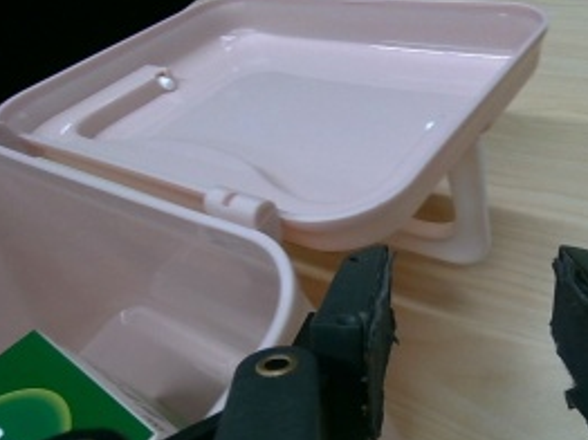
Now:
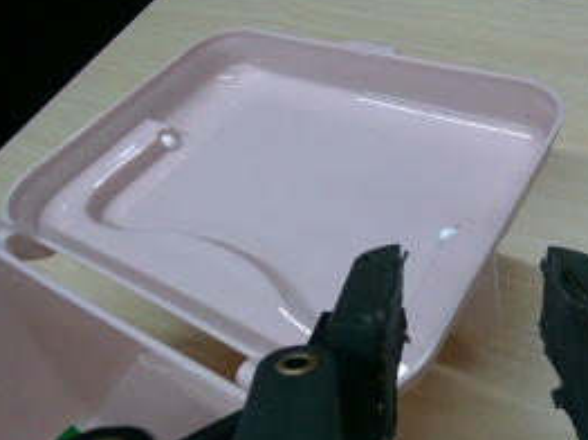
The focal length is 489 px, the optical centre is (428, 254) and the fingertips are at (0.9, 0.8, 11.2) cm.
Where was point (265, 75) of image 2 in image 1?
[267, 36]
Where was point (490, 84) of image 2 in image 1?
[476, 12]
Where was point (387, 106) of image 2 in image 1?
[379, 50]
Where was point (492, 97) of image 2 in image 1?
[479, 26]
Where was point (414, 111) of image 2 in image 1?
[404, 50]
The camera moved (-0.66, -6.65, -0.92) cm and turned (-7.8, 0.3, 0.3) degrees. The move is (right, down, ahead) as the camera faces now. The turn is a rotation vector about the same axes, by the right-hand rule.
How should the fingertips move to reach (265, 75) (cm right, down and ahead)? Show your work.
Same point in image 1: (267, 36)
Lens distortion: small
Without the rotation = (267, 36) rotated by (7.8, -0.3, -0.3) degrees = (251, -49)
Parallax in y = -49 - 75 = -124 px
Pixels from centre = -49 - 254 = -303 px
Depth = (focal length * move down - pixels from centre * move ahead) / parallax = (489 * (-6.65) - (-303) * (-0.92)) / (-124) = (-3251.85 - 278.76) / (-124) = -3530.61 / (-124) = 28.5 cm
Right of the camera = (x - centre x) * depth / focal length = (265 - 428) * 28.5 / 489 = -9.5 cm
Down from the camera = (y - centre y) * depth / focal length = (75 - 254) * 28.5 / 489 = -10.4 cm
From the fingertips = (right, down, depth) - fingertips = (-9.5, -10.4, 28.5) - (0.9, 0.8, 11.2) = (-10.4, -11.2, 17.3) cm
Would the fingertips close on that exact spot? no
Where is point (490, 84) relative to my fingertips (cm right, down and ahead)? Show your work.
Same point in image 1: (476, 12)
Lens distortion: small
Without the rotation = (476, 12) rotated by (7.8, -0.3, -0.3) degrees = (476, -78)
Parallax in y = -78 - 84 = -162 px
Pixels from centre = -78 - 254 = -332 px
Depth = (focal length * move down - pixels from centre * move ahead) / parallax = (489 * (-6.65) - (-332) * (-0.92)) / (-162) = (-3251.85 - 305.44) / (-162) = -3557.29 / (-162) = 22.0 cm
Right of the camera = (x - centre x) * depth / focal length = (490 - 428) * 22.0 / 489 = 2.8 cm
Down from the camera = (y - centre y) * depth / focal length = (84 - 254) * 22.0 / 489 = -7.6 cm
From the fingertips = (right, down, depth) - fingertips = (2.8, -7.6, 22.0) - (0.9, 0.8, 11.2) = (1.9, -8.4, 10.8) cm
Would the fingertips close on that exact spot? no
